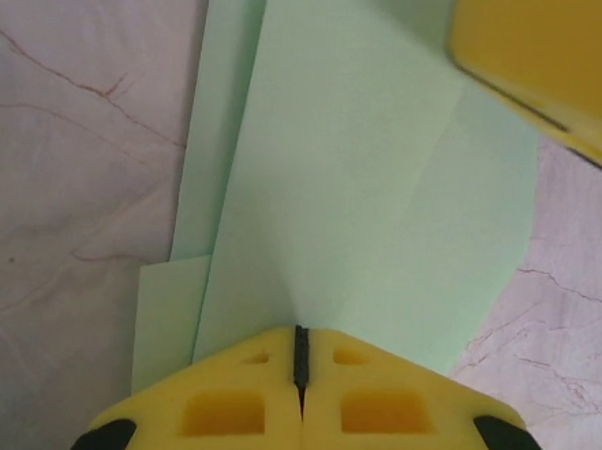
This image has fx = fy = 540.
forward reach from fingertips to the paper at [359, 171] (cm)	2
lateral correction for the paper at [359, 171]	right
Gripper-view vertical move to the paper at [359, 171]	up
